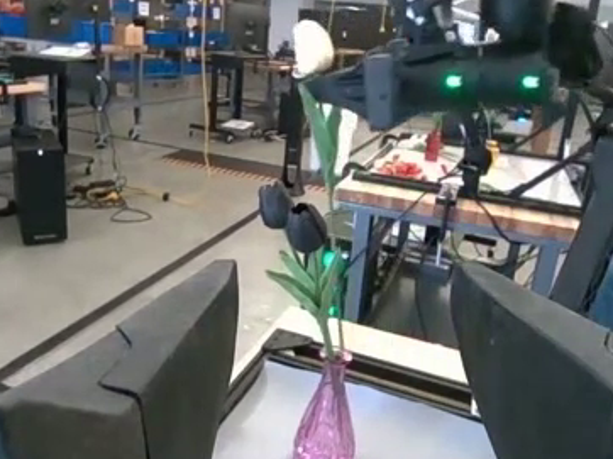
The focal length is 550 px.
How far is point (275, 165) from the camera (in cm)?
520.7
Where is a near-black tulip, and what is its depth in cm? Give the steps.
Pixel: (307, 229)
Edges: (307, 204), (307, 253)
Size in the image = 253 - 204 = 49 px
True size ≈ 4.4 cm
Distance = focal length · true size / size in the image = 550 · 4.4 / 49 = 49.4 cm
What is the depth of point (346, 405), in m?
0.590
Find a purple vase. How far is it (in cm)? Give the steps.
Pixel: (325, 429)
Edges: (302, 420), (351, 420)
Size in the image = 351 - 302 = 49 px
True size ≈ 5.3 cm
Distance = focal length · true size / size in the image = 550 · 5.3 / 49 = 59.5 cm
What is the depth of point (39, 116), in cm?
371.2
